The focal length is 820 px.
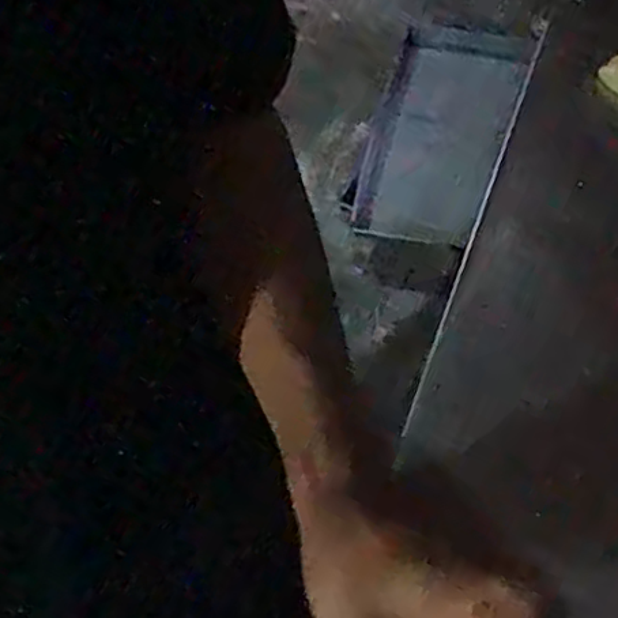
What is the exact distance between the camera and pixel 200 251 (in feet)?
1.301

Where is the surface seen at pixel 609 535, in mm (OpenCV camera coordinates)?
(211, 159, 559)

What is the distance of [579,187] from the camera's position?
0.640m

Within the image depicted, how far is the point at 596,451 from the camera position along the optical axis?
586 millimetres

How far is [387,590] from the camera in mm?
280

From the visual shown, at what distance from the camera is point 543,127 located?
0.641m

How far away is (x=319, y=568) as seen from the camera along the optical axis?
0.297 meters

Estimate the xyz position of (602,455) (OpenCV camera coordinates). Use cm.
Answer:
(21.5, 10.7, 58.3)

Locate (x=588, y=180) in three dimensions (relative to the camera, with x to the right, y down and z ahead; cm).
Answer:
(22.3, -10.3, 63.5)

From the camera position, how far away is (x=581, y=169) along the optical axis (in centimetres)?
63.7

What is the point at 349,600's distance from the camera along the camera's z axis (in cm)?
28.7

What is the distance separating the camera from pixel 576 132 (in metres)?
0.633
